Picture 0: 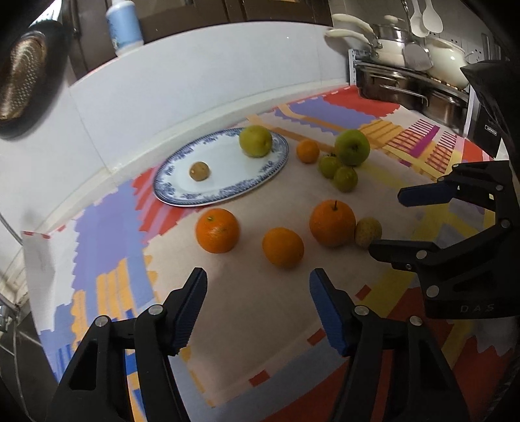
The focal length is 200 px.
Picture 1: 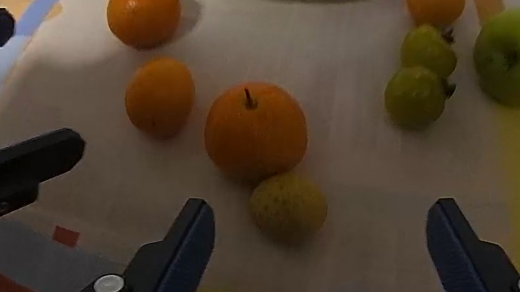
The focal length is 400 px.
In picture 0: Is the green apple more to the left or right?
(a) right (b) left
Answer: (a) right
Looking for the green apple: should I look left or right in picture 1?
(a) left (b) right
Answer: (b) right
